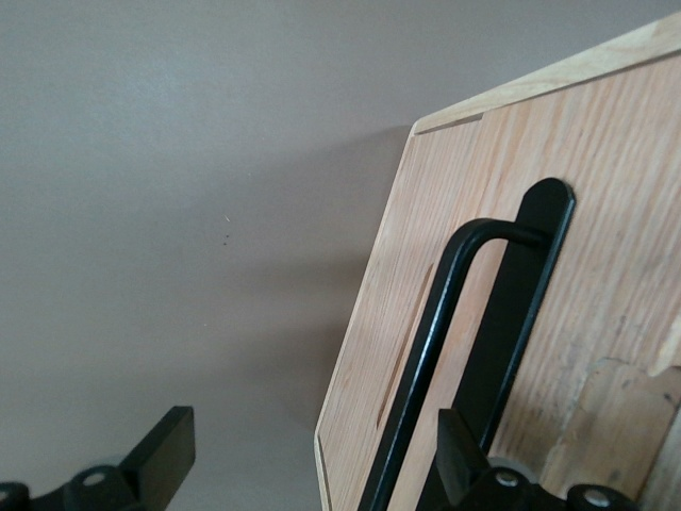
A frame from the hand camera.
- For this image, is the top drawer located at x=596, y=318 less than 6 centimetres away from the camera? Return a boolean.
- false
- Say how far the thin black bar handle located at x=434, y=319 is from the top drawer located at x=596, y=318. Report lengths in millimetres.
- 50 millimetres
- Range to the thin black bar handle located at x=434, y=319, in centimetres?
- 14.7 centimetres
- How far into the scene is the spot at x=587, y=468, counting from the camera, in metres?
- 0.117 metres
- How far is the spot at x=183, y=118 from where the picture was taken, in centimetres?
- 35.7 centimetres
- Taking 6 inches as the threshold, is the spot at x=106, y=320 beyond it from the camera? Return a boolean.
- true
